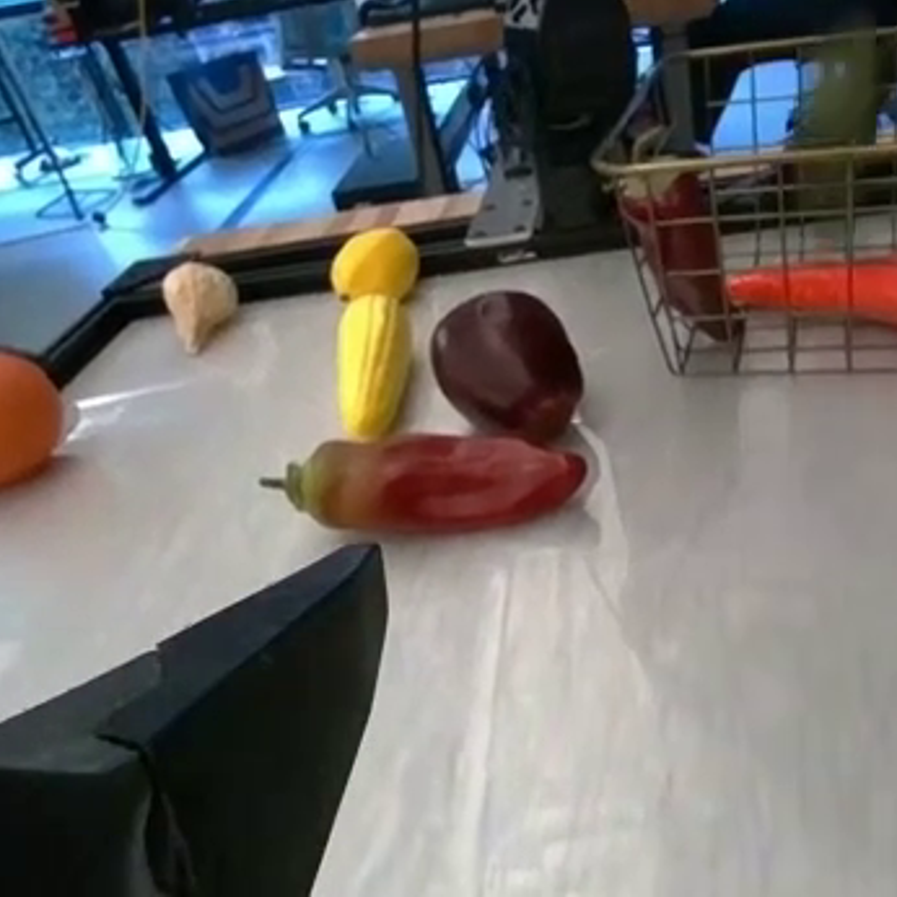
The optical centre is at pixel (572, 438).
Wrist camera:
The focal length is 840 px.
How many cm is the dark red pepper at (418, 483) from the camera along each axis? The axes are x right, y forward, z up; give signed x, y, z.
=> (-6.6, 36.1, -1.9)
